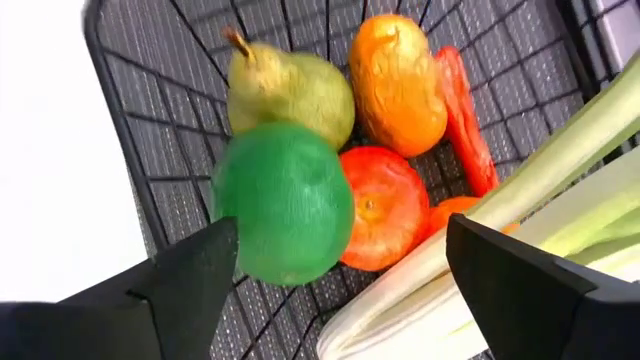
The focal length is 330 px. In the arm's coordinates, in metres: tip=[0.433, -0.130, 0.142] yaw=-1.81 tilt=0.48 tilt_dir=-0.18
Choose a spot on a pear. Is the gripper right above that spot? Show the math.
Pear: pixel (291, 84)
Going straight down, the gripper lands at: (345, 229)
Offset right in the picture ≈ -0.026 m
Offset up in the picture ≈ 0.072 m
Picture right, in the arm's axes = (cos(yaw), sin(yaw)) = (cos(-1.81), sin(-1.81)) = (-0.237, -0.972)
Picture up, in the arm's axes = (-sin(yaw), cos(yaw)) = (0.972, -0.237)
Move = offset right × picture right + offset up × picture up = -0.026 × (-0.237, -0.972) + 0.072 × (0.972, -0.237) = (0.076, 0.008) m
New position = tip + move = (0.433, -0.130) + (0.076, 0.008) = (0.509, -0.122) m
Length of the move = √(0.076² + 0.008²) = 0.076 m
Lined up (within 0.02 m)? 0.076 ≥ 0.02, so no
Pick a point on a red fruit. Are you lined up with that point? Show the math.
Red fruit: pixel (385, 204)
Going straight down, the gripper lands at: (345, 229)
Offset right in the picture ≈ 0.024 m
Offset up in the picture ≈ 0.011 m
Picture right, in the arm's axes = (cos(yaw), sin(yaw)) = (cos(-1.81), sin(-1.81)) = (-0.237, -0.972)
Picture up, in the arm's axes = (-sin(yaw), cos(yaw)) = (0.972, -0.237)
Move = offset right × picture right + offset up × picture up = 0.024 × (-0.237, -0.972) + 0.011 × (0.972, -0.237) = (0.005, -0.026) m
New position = tip + move = (0.433, -0.130) + (0.005, -0.026) = (0.438, -0.156) m
Length of the move = √(0.005² + (-0.026)²) = 0.026 m
Lined up (within 0.02 m)? 0.026 ≥ 0.02, so no
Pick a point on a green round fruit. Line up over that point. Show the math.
Green round fruit: pixel (285, 201)
Going straight down, the gripper lands at: (345, 229)
Offset right in the picture ≈ -0.023 m
Offset up in the picture ≈ 0.011 m
Picture right, in the arm's axes = (cos(yaw), sin(yaw)) = (cos(-1.81), sin(-1.81)) = (-0.237, -0.972)
Picture up, in the arm's axes = (-sin(yaw), cos(yaw)) = (0.972, -0.237)
Move = offset right × picture right + offset up × picture up = -0.023 × (-0.237, -0.972) + 0.011 × (0.972, -0.237) = (0.016, 0.020) m
New position = tip + move = (0.433, -0.130) + (0.016, 0.020) = (0.449, -0.110) m
Length of the move = √(0.016² + 0.020²) = 0.026 m
Lined up already (within 0.02 m)? 0.026 ≥ 0.02, so no
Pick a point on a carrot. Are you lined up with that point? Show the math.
Carrot: pixel (465, 120)
Going straight down, the gripper lands at: (345, 229)
Offset right in the picture ≈ 0.085 m
Offset up in the picture ≈ 0.069 m
Picture right, in the arm's axes = (cos(yaw), sin(yaw)) = (cos(-1.81), sin(-1.81)) = (-0.237, -0.972)
Picture up, in the arm's axes = (-sin(yaw), cos(yaw)) = (0.972, -0.237)
Move = offset right × picture right + offset up × picture up = 0.085 × (-0.237, -0.972) + 0.069 × (0.972, -0.237) = (0.047, -0.099) m
New position = tip + move = (0.433, -0.130) + (0.047, -0.099) = (0.480, -0.229) m
Length of the move = √(0.047² + (-0.099)²) = 0.110 m
Lined up (within 0.02 m)? 0.110 ≥ 0.02, so no
